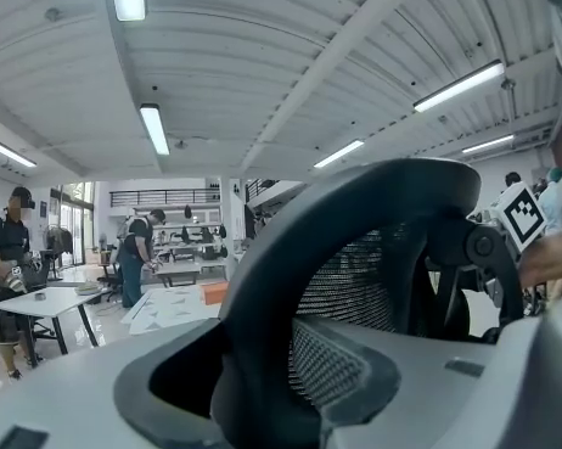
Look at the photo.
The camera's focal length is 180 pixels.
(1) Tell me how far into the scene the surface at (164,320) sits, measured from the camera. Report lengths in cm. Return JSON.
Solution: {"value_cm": 65.7}
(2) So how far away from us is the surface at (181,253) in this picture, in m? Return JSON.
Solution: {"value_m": 3.885}
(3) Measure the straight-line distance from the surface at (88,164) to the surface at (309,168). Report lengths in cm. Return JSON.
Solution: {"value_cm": 539.5}
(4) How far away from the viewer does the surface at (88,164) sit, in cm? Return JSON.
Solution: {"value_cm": 251.8}
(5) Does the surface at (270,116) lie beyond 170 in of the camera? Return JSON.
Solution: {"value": false}
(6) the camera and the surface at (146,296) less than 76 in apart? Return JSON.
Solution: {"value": true}
